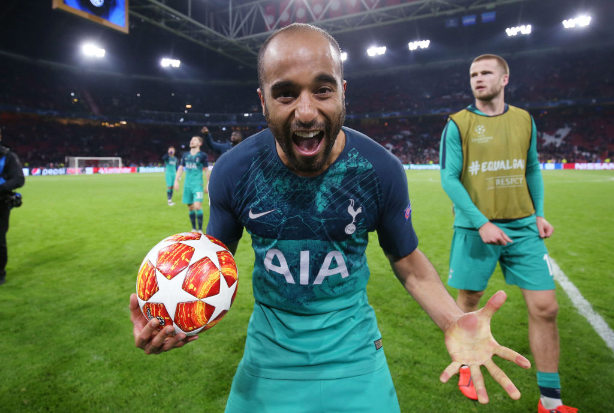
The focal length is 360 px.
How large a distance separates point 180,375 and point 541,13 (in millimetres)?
37716

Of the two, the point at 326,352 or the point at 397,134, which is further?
the point at 397,134

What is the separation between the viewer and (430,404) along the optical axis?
2480 mm

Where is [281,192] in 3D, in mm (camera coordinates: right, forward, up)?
(-109, 1549, 58)

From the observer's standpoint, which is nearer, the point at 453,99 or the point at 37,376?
the point at 37,376

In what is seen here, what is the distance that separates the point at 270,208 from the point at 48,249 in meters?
6.96

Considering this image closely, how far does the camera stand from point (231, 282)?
5.38ft

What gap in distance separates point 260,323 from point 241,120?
1878 inches

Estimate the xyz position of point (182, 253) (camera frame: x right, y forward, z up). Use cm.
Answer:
(-54, 157, -20)

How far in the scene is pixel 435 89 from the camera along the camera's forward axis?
42.5 meters

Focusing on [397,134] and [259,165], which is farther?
[397,134]

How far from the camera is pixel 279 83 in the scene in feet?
4.42

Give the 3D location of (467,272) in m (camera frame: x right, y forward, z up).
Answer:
(1.23, 2.77, -0.51)

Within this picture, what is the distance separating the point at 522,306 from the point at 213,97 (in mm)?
50016

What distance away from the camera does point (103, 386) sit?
2.71 meters

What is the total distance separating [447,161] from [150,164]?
145 feet

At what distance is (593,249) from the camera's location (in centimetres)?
624

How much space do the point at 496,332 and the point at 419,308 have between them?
806mm

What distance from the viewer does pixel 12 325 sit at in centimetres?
370

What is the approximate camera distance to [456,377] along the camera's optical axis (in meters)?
2.87

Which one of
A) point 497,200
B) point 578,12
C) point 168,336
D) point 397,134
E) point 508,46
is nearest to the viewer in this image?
point 168,336

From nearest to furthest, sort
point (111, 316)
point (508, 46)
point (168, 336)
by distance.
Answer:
point (168, 336) → point (111, 316) → point (508, 46)

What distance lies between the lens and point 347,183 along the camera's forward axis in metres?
1.54
